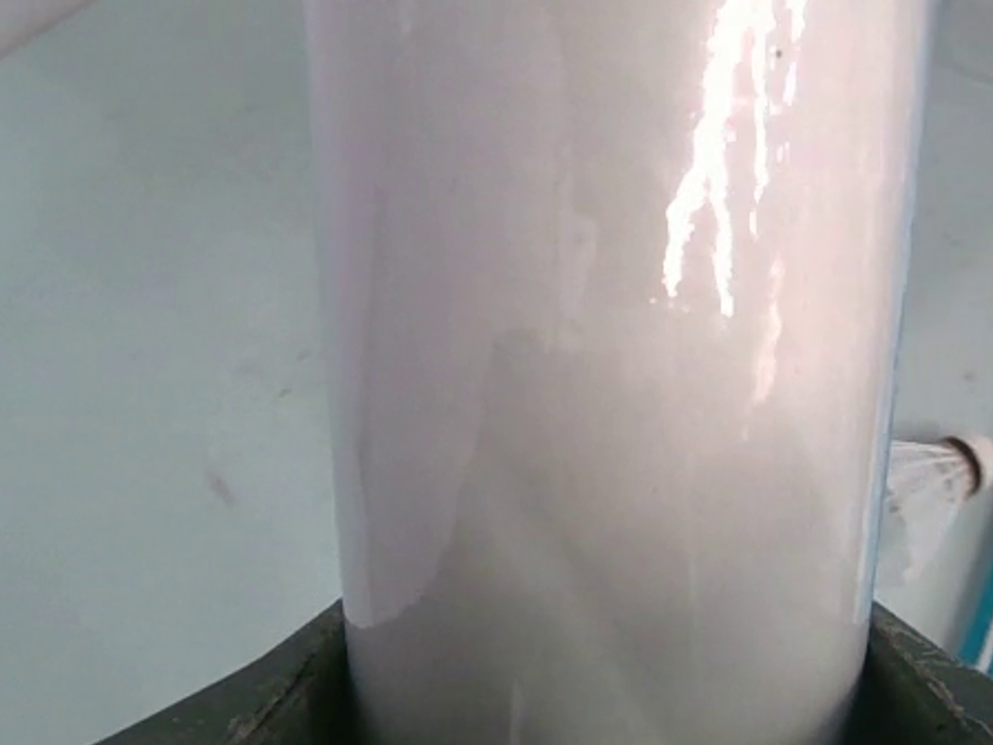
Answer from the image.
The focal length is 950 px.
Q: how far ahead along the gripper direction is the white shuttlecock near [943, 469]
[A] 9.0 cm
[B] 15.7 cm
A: [B] 15.7 cm
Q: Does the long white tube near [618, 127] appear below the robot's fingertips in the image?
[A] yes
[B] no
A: [B] no
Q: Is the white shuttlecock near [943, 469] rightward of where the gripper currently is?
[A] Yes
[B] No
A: [A] Yes
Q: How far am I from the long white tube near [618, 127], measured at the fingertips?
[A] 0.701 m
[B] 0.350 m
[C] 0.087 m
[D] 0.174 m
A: [C] 0.087 m
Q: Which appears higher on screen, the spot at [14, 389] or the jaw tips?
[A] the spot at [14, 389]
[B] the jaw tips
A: [A] the spot at [14, 389]
